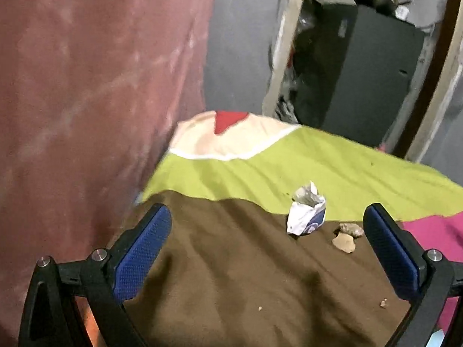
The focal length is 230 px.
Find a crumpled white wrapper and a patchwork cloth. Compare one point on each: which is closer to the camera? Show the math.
Crumpled white wrapper: pixel (306, 209), depth ≈ 19.1 cm
Patchwork cloth: pixel (227, 281), depth ≈ 13.2 cm
Compare the depths: 13.2 < 19.1
Answer: patchwork cloth
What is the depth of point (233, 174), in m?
0.233
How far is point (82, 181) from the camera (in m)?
0.129
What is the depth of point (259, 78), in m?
0.666
